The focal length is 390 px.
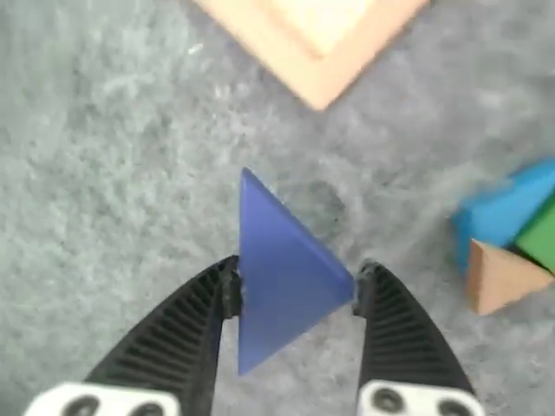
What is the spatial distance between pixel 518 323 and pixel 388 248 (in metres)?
0.07

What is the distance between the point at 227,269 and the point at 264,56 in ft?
0.20

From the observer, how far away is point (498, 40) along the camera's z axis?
11.5 centimetres

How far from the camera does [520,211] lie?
13.0 cm

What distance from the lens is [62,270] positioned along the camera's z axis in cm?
14.6

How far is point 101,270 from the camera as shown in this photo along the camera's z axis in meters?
0.15

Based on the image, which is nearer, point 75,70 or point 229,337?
point 75,70

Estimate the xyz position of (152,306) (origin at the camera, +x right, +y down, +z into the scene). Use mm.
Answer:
(-52, 38, 153)

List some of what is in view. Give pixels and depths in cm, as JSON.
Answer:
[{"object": "blue triangle", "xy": [282, 269], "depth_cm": 12.5}, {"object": "tan triangle", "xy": [499, 276], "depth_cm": 13.2}]

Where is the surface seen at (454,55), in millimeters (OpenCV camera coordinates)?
(50, -46, 116)

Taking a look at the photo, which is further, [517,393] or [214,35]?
[517,393]

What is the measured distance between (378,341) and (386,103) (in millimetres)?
71

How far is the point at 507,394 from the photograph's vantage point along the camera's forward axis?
174 millimetres

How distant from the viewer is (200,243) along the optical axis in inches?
5.58

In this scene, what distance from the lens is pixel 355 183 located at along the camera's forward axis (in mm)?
133

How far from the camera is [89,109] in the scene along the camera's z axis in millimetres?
122

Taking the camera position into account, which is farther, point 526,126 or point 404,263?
point 404,263

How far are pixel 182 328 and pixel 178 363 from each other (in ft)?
0.04
